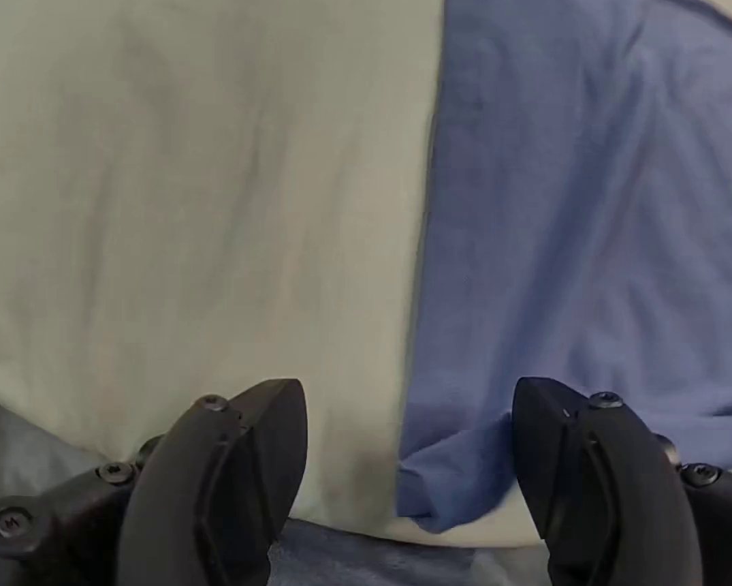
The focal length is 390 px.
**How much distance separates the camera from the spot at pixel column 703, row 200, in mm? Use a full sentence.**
The depth of the spot at pixel column 703, row 200 is 172 millimetres.

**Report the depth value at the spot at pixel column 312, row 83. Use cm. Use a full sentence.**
Along the camera's viewing axis, the spot at pixel column 312, row 83 is 18.2 centimetres out.

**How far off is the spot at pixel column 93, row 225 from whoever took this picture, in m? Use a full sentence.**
The spot at pixel column 93, row 225 has a depth from the camera of 0.162 metres.

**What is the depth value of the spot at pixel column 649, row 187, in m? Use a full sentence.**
The distance between the lens and the spot at pixel column 649, row 187 is 0.173 metres.

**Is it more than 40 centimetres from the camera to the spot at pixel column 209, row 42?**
no

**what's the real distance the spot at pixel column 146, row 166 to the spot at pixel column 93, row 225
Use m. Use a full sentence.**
distance from the spot at pixel column 146, row 166 to the spot at pixel column 93, row 225 is roughly 0.041 metres

